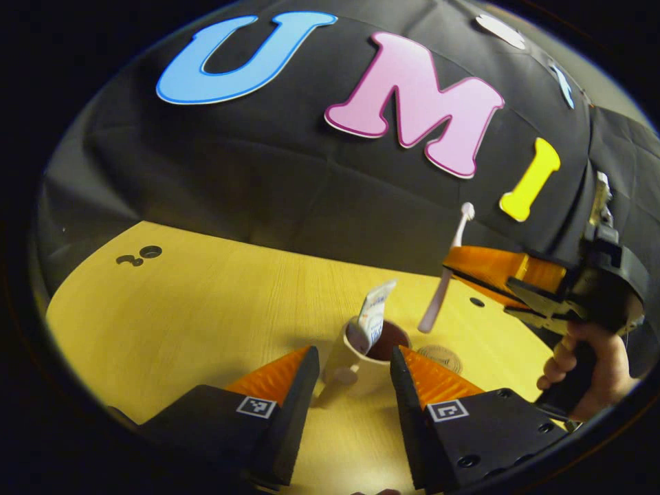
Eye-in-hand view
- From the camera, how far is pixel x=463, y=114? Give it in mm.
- Somewhere near 315 mm.
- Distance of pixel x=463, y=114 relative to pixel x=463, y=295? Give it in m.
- About 0.529 m, straight-line.
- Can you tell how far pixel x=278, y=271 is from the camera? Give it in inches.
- 16.7 in.
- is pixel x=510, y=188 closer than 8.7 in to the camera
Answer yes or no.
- no
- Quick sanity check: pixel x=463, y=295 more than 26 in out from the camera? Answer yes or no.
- no
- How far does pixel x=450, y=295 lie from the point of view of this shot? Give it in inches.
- It's 19.8 in away.
